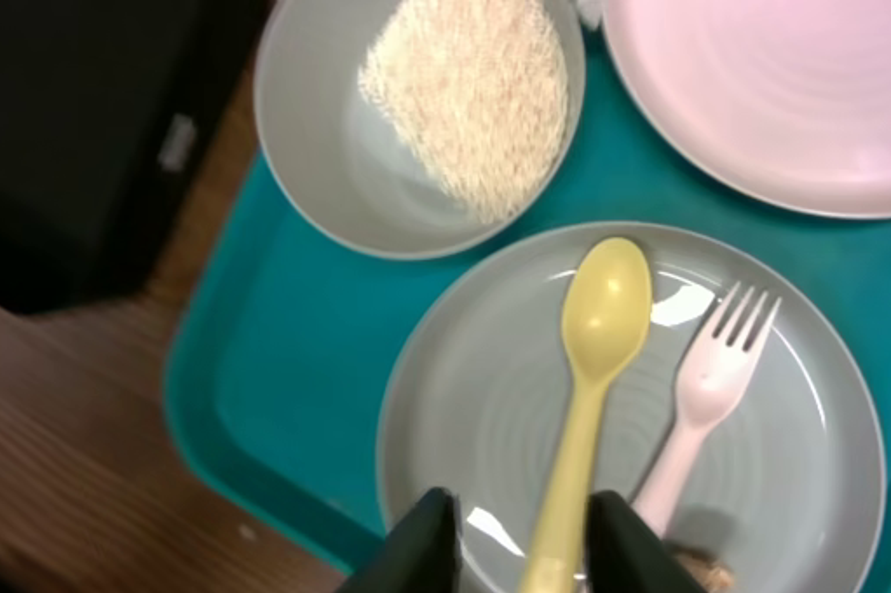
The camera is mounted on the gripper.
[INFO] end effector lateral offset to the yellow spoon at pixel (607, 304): right by 3.3 cm
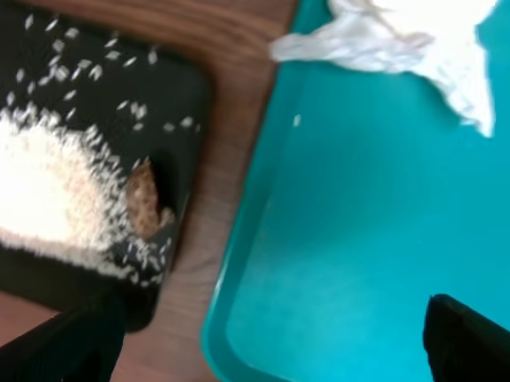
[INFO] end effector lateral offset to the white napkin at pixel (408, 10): right by 6.3 cm
